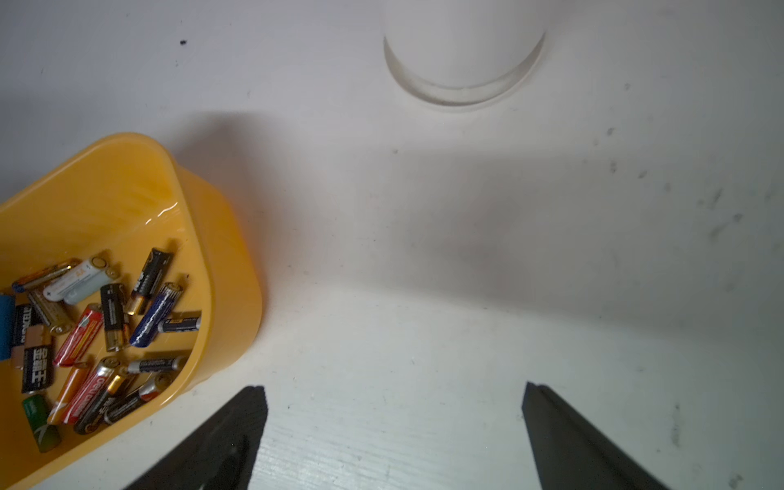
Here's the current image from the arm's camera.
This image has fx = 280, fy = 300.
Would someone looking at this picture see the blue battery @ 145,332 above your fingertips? Yes.
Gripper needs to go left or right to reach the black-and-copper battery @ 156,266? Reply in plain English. To grasp the black-and-copper battery @ 156,266, the jaws have to slide left.
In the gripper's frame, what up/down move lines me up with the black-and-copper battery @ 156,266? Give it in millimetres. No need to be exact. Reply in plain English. The gripper's vertical error to the black-and-copper battery @ 156,266, expressed in its own frame, is 26 mm down.
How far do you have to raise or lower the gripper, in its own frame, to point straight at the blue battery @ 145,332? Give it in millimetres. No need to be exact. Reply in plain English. The up/down offset of the blue battery @ 145,332 from the tool axis, in the gripper's own frame, is 63 mm down.
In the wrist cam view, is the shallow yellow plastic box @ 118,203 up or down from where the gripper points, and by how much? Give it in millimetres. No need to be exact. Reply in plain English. To line the gripper up with the shallow yellow plastic box in its own frame, it must move 17 mm up.
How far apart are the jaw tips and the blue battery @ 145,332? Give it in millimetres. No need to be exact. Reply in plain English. From the end effector fingertips to the blue battery @ 145,332 it is 221 mm.
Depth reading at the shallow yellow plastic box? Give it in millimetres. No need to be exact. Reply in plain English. Looking through the camera, the shallow yellow plastic box is about 218 mm away.
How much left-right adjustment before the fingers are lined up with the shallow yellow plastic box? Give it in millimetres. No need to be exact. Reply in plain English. The off-center distance of the shallow yellow plastic box from the gripper centerline is 219 mm left.
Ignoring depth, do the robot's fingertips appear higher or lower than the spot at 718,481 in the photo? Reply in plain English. The robot's fingertips are higher in the photo.
